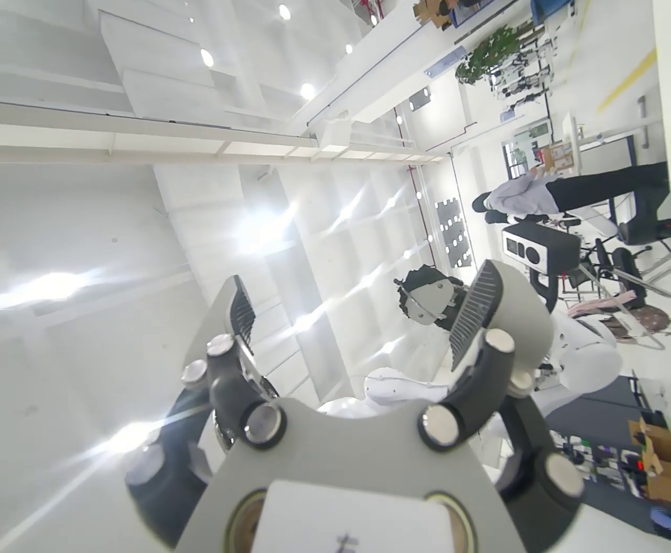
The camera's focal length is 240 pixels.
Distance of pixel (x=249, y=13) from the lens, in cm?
Roughly 433.9 centimeters.
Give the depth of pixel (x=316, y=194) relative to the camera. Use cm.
The camera is 500.5 centimeters from pixel (x=316, y=194).
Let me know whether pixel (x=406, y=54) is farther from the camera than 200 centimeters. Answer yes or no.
Yes.
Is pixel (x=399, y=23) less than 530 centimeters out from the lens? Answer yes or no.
Yes.
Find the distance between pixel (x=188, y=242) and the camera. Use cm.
Pixel (x=188, y=242) sits about 279.1 centimeters away.
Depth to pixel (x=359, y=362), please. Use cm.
Around 528.2 centimeters.
